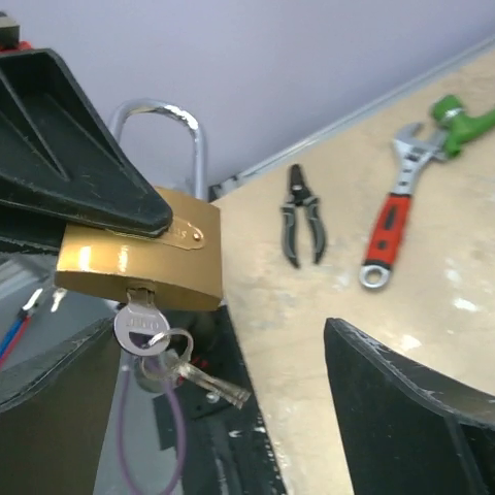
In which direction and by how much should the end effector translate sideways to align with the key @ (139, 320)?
left 1.1 inches
